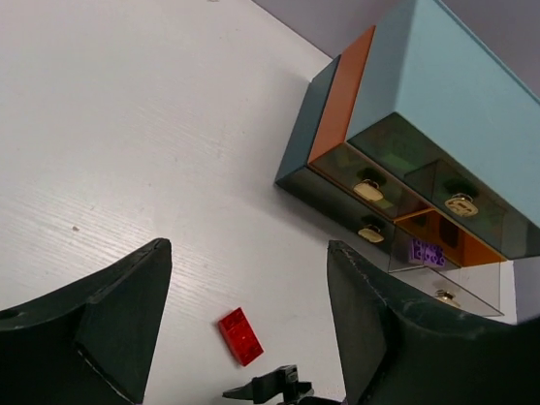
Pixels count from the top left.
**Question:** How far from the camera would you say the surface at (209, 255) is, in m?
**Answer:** That's 0.488 metres.

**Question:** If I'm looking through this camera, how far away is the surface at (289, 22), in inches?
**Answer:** The surface at (289, 22) sits about 27.4 inches away.

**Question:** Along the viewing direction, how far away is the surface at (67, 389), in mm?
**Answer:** Approximately 71 millimetres.

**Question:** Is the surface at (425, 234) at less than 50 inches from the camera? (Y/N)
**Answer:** Y

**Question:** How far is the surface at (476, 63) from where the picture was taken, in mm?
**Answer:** About 515 millimetres from the camera.

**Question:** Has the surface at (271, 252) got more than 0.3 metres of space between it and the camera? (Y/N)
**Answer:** Y

